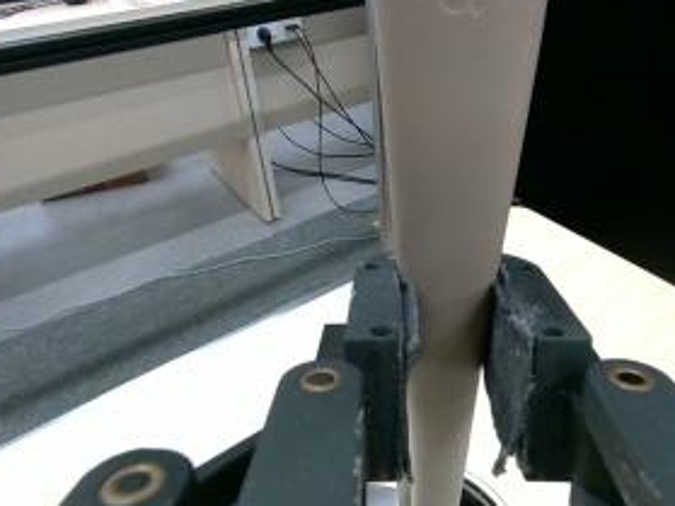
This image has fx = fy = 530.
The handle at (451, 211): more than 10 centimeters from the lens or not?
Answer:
No
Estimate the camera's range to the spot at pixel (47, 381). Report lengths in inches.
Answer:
58.1 inches
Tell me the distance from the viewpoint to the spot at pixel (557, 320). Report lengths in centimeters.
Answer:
7.8 centimeters
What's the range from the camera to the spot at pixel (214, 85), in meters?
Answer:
1.657 meters
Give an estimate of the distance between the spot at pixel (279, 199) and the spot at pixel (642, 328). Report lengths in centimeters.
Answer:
179.6 centimeters
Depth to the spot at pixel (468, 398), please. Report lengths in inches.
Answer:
4.4 inches
